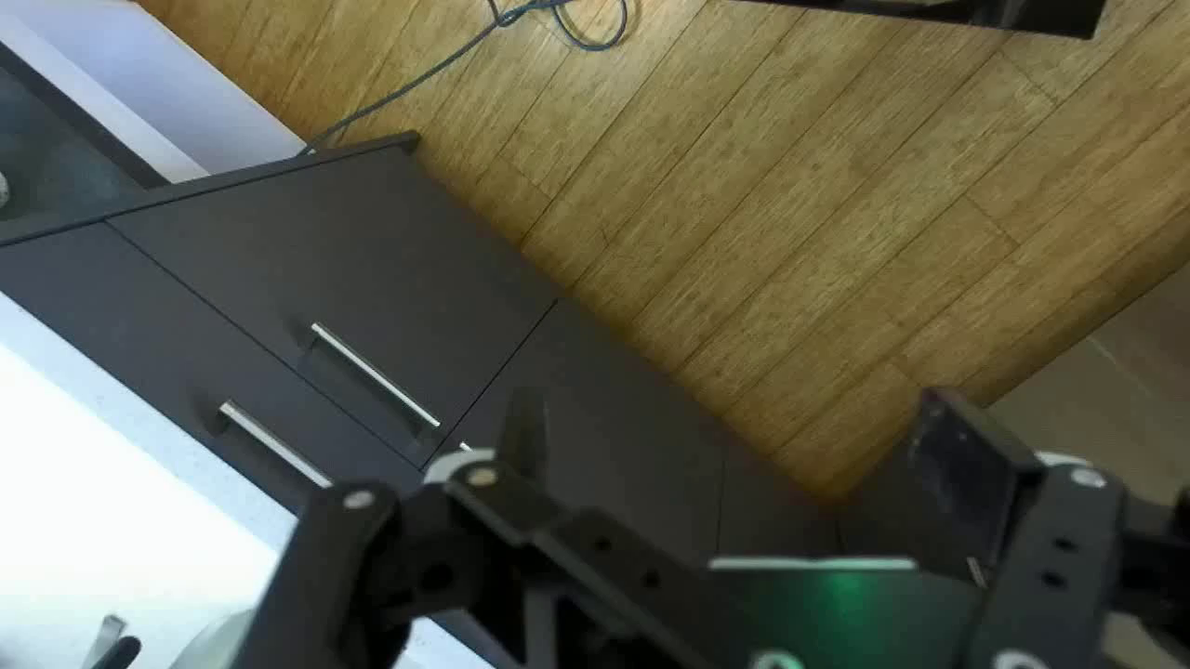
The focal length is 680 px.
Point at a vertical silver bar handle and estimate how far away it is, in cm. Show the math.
Position in the image: (323, 333)
Opposite edges: (312, 324), (440, 424)
Size in the image = sqrt((440 - 312)^2 + (424 - 324)^2) = 162 px
Physical size: about 18.3 cm
Distance = focal length * physical size / size in the image = 680 * 18.3 / 162 = 76.8 cm
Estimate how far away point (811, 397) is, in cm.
137.3
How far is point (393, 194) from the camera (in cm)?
110.9
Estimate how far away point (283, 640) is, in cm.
8.1
